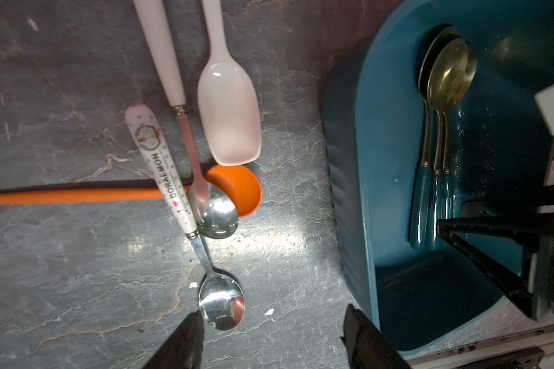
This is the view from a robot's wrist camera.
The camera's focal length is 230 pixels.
<question>Were the Doraemon spoon near (178, 188) exchanged with an item placed at the very middle of the picture, in which direction, left or right, would the Doraemon spoon near (178, 188) be carried?
A: left
B: right</question>
<answer>B: right</answer>
<question>If the gripper swept sideways toward the Doraemon spoon near (178, 188), which of its sides, left or right, would the gripper reach last, as seen from the camera?
A: right
B: left</question>
<answer>B: left</answer>
